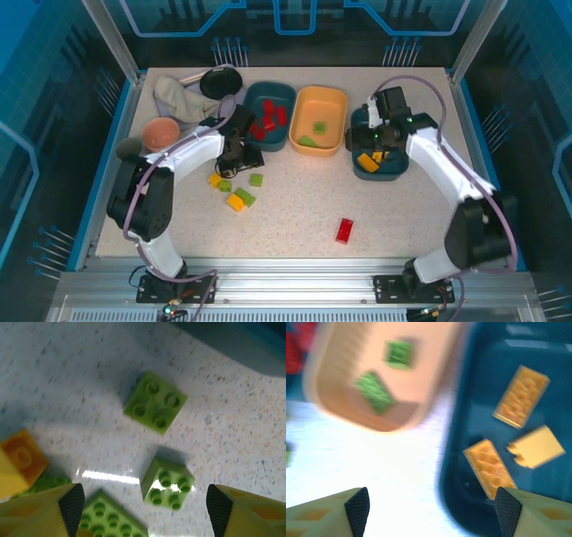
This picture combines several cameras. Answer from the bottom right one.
Give me the in-plane correction for aiming the gripper at the yellow-orange tub at <424, 367>.
Answer:
0.9 centimetres left, 4.4 centimetres up.
Estimate the distance from the camera to the yellow-orange tub at <424, 367>.
Answer:
Approx. 25.3 centimetres.
